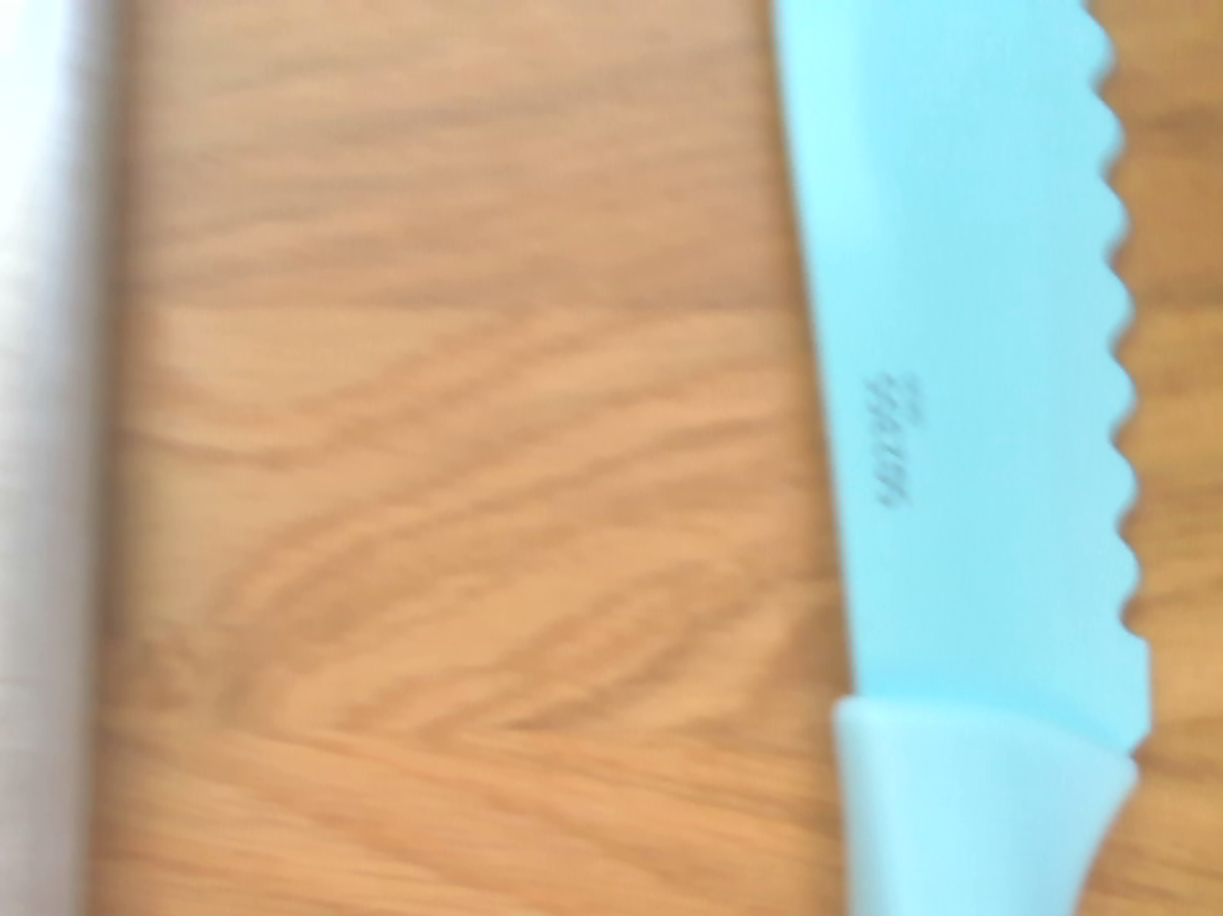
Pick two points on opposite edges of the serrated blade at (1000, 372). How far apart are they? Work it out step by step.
Real size ~ 3.5 cm
Edge pixels: (822, 383), (1118, 365)
Size in the image = sqrt((1118 - 822)**2 + (383 - 365)**2) = 297 px
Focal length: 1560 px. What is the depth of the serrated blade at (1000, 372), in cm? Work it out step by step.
Depth = focal length * real size / size in the image = 1560 * 3.5 / 297 = 18.4 cm
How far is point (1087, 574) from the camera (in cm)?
18.6
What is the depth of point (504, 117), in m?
0.19
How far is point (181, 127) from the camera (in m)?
0.19
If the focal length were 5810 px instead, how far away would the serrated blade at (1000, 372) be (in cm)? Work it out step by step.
Depth = focal length * real size / size in the image = 5810 * 3.5 / 297 = 68.5 cm
